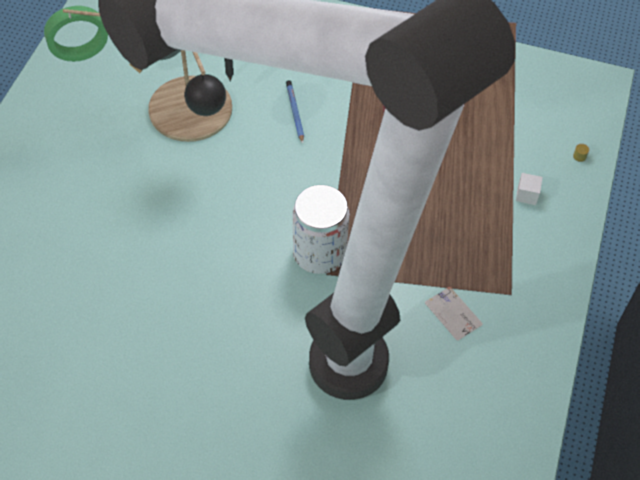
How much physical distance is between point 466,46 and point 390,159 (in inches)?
7.11

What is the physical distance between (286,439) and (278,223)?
392 millimetres

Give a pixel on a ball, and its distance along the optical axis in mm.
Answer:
[205,95], 1622 mm

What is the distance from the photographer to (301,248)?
1640 millimetres

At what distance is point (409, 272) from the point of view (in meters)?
1.694

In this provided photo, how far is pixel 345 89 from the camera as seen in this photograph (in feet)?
6.287

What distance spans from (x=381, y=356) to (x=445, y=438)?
0.155 m

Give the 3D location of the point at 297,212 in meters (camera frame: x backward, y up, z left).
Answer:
(-1.592, 0.043, 0.035)

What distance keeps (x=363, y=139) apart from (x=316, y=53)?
85.7 cm

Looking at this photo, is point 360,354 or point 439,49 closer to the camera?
point 439,49

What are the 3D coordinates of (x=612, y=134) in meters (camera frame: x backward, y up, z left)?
(-1.867, 0.193, -0.534)

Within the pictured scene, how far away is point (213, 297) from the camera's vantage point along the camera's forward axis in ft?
5.449

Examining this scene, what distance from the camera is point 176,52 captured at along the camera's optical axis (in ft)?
4.250

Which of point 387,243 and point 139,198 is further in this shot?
point 139,198

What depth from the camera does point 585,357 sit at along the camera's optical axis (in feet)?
8.627

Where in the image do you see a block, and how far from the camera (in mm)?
(528, 189), 1749 mm

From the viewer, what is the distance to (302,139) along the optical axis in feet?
6.025

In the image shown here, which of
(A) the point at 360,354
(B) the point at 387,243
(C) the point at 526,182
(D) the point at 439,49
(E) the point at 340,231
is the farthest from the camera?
(C) the point at 526,182

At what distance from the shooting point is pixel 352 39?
0.964 m
